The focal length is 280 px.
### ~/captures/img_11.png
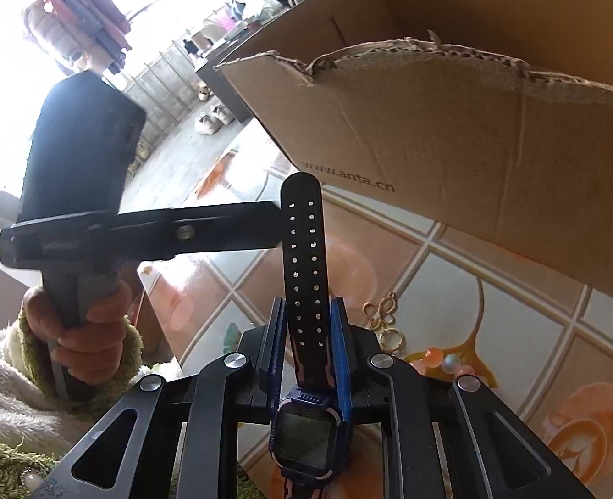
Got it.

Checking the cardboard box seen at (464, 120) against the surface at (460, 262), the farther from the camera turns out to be the surface at (460, 262).
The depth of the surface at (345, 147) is 14.2 cm.
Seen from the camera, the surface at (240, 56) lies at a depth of 14.3 cm.
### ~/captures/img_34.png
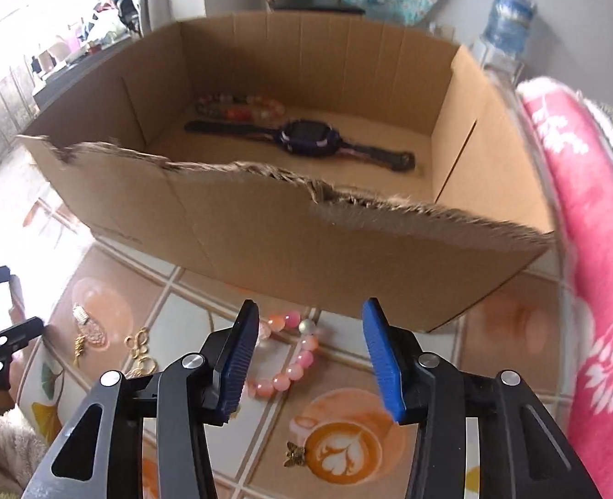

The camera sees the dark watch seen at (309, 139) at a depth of 22.8 cm.
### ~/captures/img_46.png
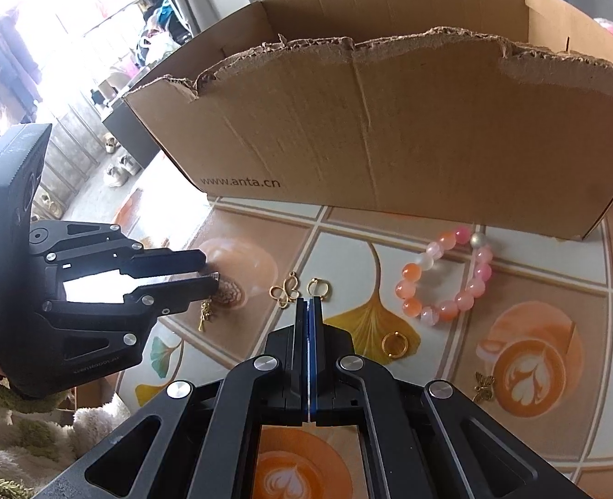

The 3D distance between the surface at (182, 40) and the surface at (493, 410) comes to 200.3 cm.
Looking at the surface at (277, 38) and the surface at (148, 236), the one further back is the surface at (277, 38).
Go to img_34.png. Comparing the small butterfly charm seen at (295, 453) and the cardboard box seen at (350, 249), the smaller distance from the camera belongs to the cardboard box.
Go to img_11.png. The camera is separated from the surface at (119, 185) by 15.4 cm.
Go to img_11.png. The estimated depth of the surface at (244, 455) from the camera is 13.7 cm.
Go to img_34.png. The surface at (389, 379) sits 7.5 cm from the camera.
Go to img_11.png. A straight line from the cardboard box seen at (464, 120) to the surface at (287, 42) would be 14.8 cm long.
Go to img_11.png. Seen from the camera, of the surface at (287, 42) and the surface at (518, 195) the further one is the surface at (287, 42).
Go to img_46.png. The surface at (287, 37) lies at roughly 26.5 cm from the camera.
